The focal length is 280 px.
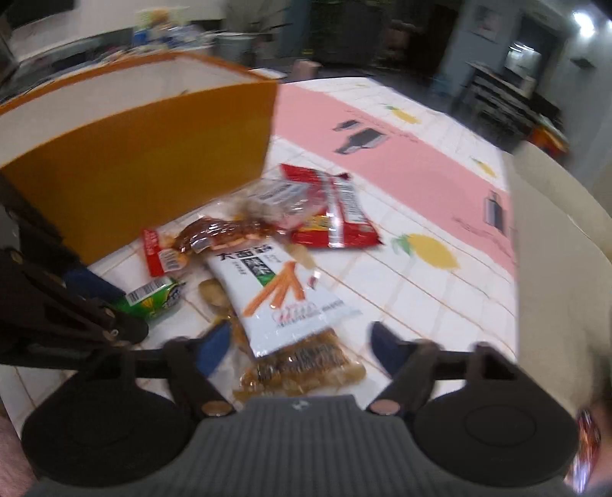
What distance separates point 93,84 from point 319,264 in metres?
0.352

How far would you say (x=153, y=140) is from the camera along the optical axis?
6.91 inches

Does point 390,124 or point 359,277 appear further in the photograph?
point 390,124

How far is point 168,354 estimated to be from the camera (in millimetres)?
81

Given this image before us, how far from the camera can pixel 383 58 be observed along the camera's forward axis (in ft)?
11.841

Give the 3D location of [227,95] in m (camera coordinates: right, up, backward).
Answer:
(-0.059, 0.132, -0.200)

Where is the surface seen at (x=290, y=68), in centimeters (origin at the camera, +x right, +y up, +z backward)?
(-10.1, 177.9, -227.3)

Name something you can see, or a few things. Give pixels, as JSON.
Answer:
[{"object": "brown packet", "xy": [302, 363]}]

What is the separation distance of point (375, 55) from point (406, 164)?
3.973 metres

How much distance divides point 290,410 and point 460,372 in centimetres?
5.9

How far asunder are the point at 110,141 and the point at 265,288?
0.144 meters

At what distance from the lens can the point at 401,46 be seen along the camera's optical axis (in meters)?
3.836

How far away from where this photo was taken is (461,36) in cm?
290.2

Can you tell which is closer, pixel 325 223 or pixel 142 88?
pixel 325 223

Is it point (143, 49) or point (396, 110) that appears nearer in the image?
point (396, 110)

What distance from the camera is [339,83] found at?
0.739 m

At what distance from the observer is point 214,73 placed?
0.938 ft

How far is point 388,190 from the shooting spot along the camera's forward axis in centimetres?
36.3
